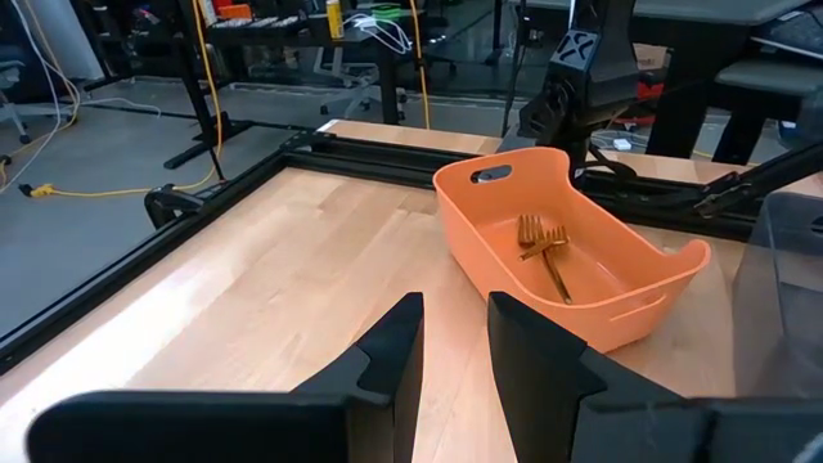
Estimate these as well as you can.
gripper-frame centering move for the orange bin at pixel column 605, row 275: Right 0.159 meters and down 0.106 meters.
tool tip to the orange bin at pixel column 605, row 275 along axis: 0.242 meters.
